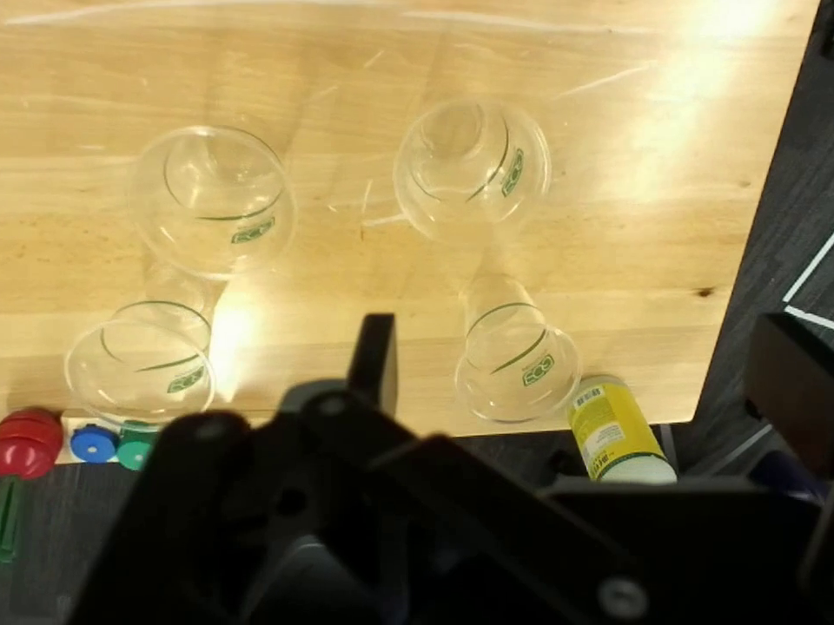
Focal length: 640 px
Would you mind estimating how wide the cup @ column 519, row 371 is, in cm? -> 10.7cm
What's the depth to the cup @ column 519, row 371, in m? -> 0.604m
